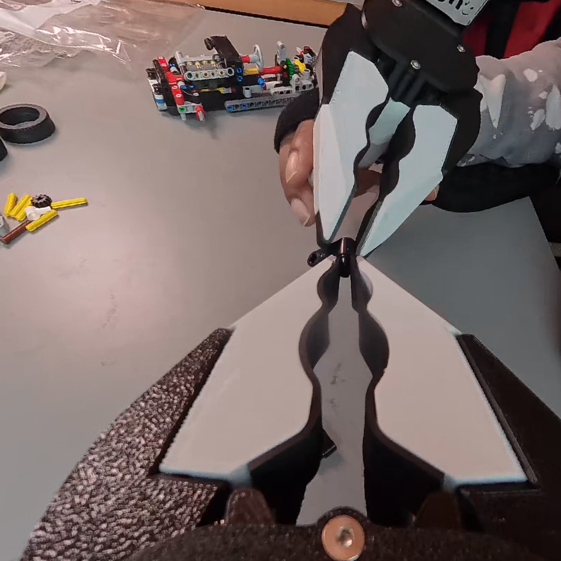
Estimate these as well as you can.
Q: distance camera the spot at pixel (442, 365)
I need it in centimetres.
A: The depth is 8.0 centimetres.
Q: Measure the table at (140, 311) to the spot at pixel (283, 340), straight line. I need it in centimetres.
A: Approximately 19.9 centimetres.
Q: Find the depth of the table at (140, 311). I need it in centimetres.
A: I'd say 27.0 centimetres.
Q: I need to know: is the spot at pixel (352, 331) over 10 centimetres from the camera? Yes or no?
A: yes
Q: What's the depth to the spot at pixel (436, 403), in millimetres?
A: It's about 71 millimetres away.
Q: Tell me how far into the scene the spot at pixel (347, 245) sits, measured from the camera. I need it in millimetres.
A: Its depth is about 154 millimetres.
